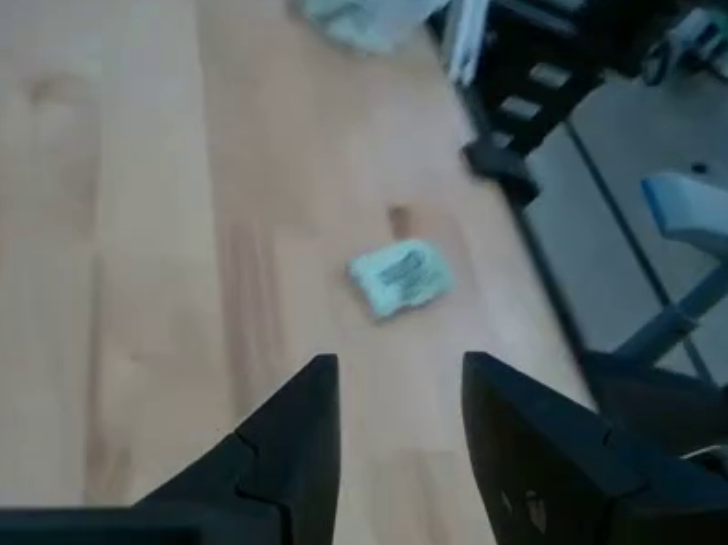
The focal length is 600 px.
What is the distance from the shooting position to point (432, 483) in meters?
0.235

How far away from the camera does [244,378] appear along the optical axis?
0.727 ft

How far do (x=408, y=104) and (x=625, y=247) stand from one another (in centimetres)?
140.8

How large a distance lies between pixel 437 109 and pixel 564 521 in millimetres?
389

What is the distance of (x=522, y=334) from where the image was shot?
12.57 inches

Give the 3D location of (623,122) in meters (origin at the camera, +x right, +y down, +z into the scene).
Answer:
(0.929, -0.539, 2.163)

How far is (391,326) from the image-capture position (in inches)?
10.85

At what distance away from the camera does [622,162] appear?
1926 mm

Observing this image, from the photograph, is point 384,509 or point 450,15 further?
point 450,15

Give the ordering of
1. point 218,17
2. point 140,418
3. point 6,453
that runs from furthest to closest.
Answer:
point 218,17, point 140,418, point 6,453

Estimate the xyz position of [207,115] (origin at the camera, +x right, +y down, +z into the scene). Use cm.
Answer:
(-8.1, -8.1, 30.3)

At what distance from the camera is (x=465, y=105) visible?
1.483ft

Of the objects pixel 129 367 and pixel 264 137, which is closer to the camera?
pixel 129 367

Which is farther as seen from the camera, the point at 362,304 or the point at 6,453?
the point at 362,304

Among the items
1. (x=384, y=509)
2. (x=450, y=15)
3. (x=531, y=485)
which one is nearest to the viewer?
(x=531, y=485)

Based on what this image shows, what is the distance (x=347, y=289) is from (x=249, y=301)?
50mm

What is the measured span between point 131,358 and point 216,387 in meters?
0.031

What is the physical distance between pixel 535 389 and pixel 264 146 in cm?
24.7

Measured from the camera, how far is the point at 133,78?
11.50 inches

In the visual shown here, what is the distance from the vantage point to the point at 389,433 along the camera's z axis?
239mm

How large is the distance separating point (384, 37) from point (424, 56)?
0.236 ft

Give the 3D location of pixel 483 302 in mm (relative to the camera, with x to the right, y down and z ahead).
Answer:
(63, 16, 319)

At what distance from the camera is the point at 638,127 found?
2193 mm
